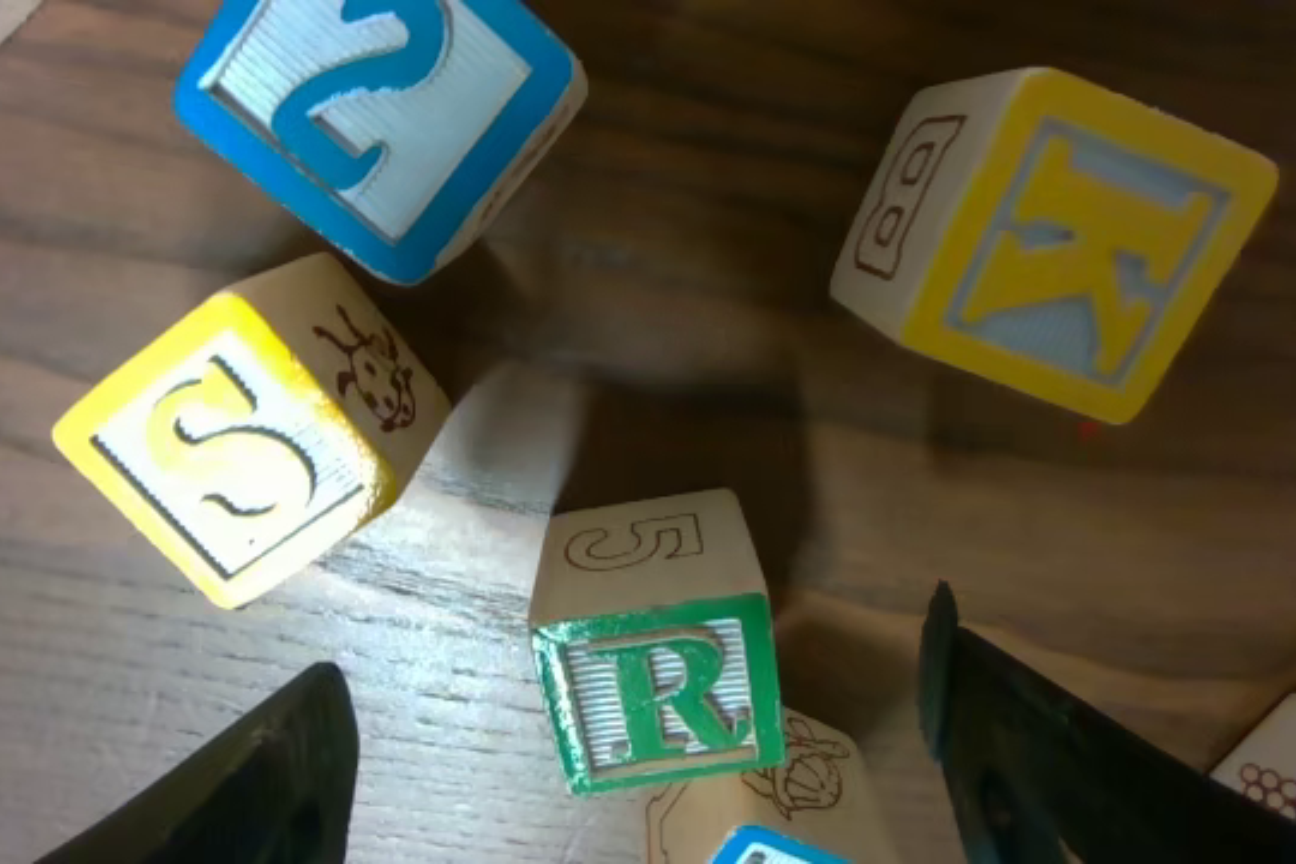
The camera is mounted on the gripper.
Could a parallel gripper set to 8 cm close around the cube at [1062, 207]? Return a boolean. true
